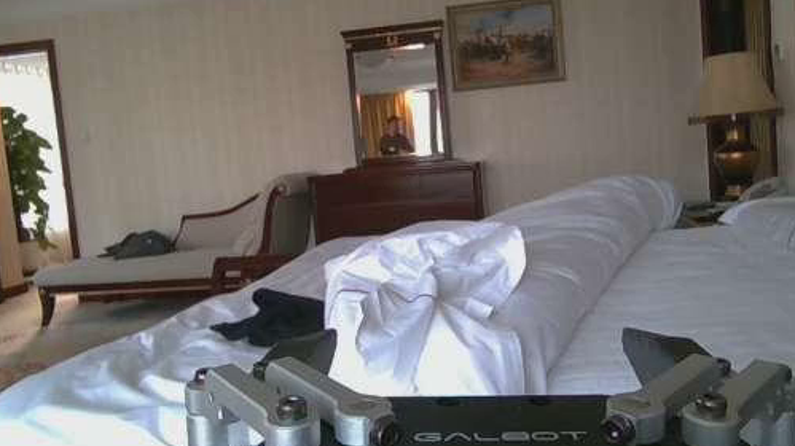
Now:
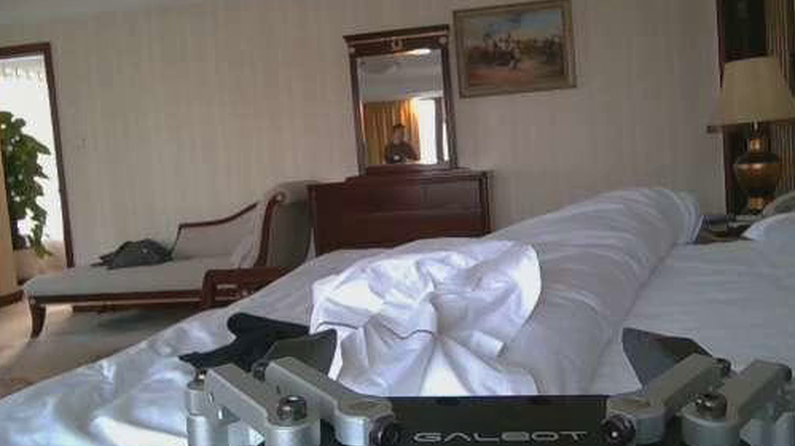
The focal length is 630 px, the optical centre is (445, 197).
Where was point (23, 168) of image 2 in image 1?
[25, 162]
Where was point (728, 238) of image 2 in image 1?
[706, 223]
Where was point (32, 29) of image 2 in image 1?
[34, 27]
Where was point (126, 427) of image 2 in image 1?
[173, 383]
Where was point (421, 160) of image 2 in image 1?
[416, 151]
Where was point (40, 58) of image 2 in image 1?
[42, 54]
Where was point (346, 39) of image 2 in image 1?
[343, 34]
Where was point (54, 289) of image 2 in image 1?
[64, 278]
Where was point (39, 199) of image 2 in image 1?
[41, 193]
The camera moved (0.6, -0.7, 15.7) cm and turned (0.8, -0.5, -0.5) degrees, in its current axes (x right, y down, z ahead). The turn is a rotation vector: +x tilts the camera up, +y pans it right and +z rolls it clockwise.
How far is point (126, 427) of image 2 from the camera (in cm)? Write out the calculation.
Same point in image 1: (173, 383)
Lens distortion: small
Corrected for the turn = (173, 383) rotated by (-0.8, 0.5, 0.5) degrees = (177, 390)
Parallax in x = 177 - 126 = 51 px
Pixels from centre = 177 - 445 = -268 px
Depth = (focal length * move right - pixels from centre * move ahead) / parallax = (630 * 0.6 - (-268) * 15.7) / 51 = (378 - (-4207.6)) / 51 = 4585.6 / 51 = 89.9 cm
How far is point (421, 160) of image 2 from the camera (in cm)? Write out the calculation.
Same point in image 1: (416, 151)
Lens distortion: small
Corrected for the turn = (416, 151) rotated by (-0.8, 0.5, 0.5) degrees = (422, 160)
Parallax in x = 422 - 421 = 1 px, too small to triangulate
Estimated depth ~ 439.5 cm
